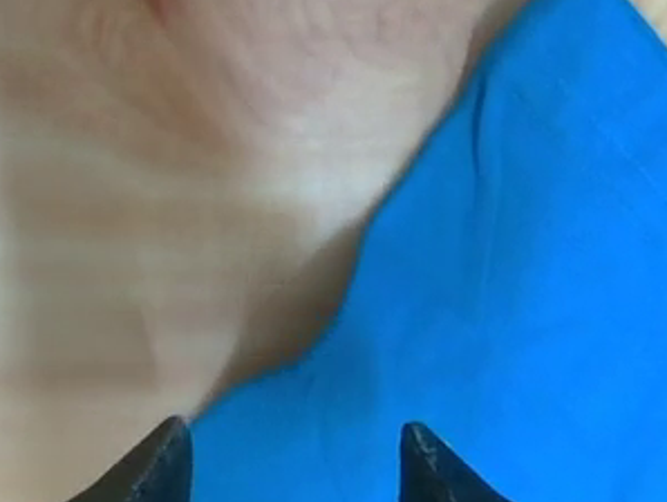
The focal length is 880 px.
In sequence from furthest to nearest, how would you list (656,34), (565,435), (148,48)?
1. (565,435)
2. (656,34)
3. (148,48)

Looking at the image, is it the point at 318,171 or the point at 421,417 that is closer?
the point at 318,171

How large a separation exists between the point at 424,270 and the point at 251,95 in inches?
1.78

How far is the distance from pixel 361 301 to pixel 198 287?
0.030 meters

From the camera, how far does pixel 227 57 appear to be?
5.42 inches

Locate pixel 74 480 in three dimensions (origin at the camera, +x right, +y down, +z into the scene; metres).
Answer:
(-0.049, 0.043, 0.161)

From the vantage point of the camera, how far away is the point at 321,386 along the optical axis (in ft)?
0.540

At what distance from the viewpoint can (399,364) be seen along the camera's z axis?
167mm

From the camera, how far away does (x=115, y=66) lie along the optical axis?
13.4 centimetres

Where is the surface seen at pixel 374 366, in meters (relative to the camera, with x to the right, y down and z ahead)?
(0.008, 0.022, 0.165)

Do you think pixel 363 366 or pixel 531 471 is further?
pixel 531 471

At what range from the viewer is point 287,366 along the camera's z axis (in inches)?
6.42

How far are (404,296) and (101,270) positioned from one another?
54 millimetres

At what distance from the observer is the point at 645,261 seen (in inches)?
6.73

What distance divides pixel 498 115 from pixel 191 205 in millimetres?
54

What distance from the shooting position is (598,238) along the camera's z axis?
0.546ft

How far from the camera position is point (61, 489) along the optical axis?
0.161m

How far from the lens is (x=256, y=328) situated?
15.8 cm

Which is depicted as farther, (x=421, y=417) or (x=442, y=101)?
(x=421, y=417)

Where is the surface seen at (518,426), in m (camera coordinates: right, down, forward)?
(0.038, 0.036, 0.179)

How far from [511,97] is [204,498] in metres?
0.093

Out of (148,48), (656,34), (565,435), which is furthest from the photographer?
(565,435)

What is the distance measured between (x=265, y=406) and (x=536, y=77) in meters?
0.076
